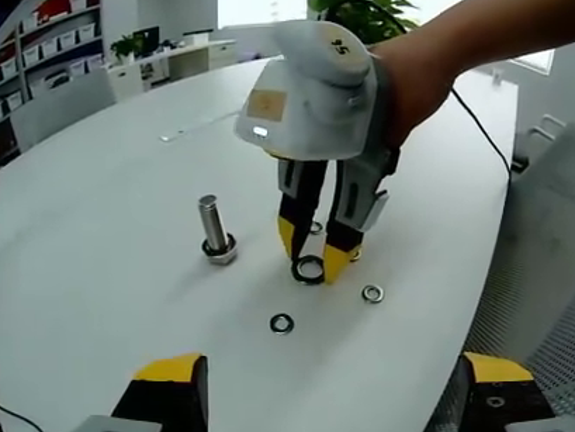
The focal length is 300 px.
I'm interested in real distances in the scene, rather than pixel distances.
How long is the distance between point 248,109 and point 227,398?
0.624 ft

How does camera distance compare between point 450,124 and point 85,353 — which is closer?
point 85,353

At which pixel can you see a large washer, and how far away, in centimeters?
(311, 269), 27.7 centimeters

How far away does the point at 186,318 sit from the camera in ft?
0.776

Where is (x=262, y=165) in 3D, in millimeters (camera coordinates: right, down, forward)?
(-39, -76, 444)

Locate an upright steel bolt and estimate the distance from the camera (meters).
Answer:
[211,230], 0.265 meters

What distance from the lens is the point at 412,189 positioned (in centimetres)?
38.1

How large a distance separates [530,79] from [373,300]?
2.450 metres

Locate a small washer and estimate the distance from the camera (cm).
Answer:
(281, 325), 22.9 cm

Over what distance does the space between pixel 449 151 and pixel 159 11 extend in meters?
4.652

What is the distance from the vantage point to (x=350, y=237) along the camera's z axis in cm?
22.2

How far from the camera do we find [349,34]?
0.121 m

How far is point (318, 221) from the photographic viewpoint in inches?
13.11

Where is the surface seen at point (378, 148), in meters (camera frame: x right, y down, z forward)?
(0.057, -0.043, 0.179)

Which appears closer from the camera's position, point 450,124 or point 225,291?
point 225,291

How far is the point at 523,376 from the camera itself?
66 mm

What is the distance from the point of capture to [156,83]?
8.198 feet

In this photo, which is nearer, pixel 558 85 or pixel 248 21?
pixel 558 85

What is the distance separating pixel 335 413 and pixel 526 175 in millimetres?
456

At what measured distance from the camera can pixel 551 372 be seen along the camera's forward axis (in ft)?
0.413
